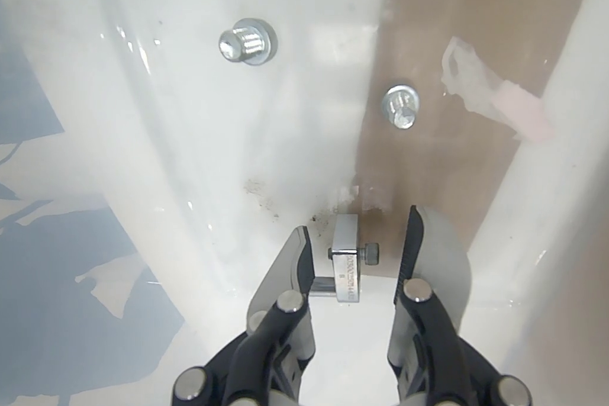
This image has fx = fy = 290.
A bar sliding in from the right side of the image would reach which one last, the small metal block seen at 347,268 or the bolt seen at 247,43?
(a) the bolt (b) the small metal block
a
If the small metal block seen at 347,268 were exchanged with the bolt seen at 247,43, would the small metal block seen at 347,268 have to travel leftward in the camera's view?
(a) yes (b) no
a
